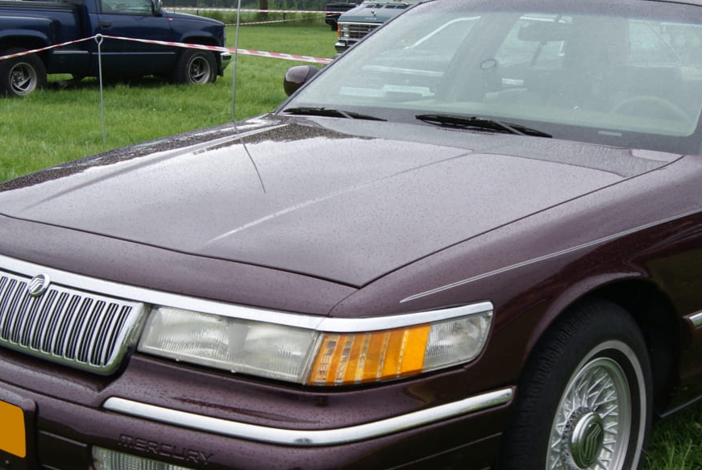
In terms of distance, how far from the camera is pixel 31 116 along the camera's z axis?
10.5 meters

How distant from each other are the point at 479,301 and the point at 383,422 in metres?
0.34

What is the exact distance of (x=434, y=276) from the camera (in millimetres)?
2169

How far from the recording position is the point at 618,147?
3016mm

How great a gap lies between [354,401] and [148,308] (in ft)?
1.62

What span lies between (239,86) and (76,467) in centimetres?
1237

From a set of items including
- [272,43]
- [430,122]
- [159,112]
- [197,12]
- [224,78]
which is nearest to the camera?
[430,122]

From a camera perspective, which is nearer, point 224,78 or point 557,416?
point 557,416

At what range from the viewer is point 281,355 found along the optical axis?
6.82ft

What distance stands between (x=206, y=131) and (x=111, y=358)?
1.45m

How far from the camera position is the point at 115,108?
11.6 meters

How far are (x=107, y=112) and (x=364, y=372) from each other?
9.56 m

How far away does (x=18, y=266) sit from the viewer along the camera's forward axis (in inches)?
96.7

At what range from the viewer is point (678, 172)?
286 centimetres

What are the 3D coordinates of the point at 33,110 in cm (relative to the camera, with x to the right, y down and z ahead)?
(-326, -128, 1115)

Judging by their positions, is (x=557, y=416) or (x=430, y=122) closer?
(x=557, y=416)

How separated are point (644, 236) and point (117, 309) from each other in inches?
51.6

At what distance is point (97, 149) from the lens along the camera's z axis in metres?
8.50

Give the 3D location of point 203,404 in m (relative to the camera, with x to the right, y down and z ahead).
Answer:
(-0.29, 0.34, 2.08)

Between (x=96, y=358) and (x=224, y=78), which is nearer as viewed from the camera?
(x=96, y=358)

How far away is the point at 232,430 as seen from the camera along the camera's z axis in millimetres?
2026

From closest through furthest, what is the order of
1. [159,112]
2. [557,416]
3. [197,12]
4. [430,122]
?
1. [557,416]
2. [430,122]
3. [159,112]
4. [197,12]

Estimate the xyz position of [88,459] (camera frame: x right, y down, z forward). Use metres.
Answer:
(-0.54, 0.46, 2.16)
